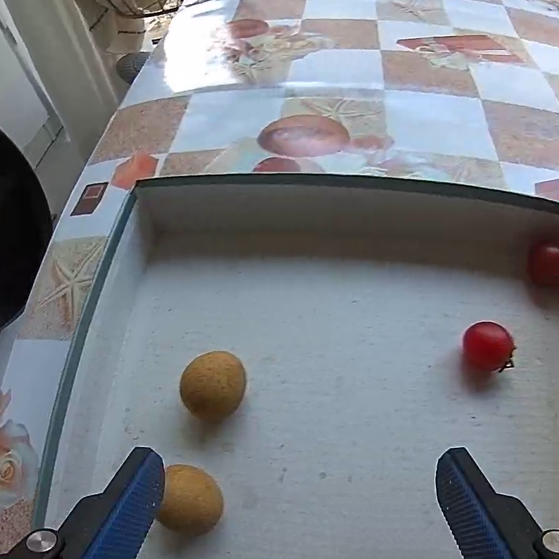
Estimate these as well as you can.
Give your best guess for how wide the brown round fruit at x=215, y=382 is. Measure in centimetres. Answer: It's about 2.6 centimeters across.
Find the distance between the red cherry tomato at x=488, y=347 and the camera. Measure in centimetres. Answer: 15.6 centimeters, roughly.
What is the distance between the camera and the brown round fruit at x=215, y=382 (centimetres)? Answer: The camera is 15.0 centimeters from the brown round fruit at x=215, y=382.
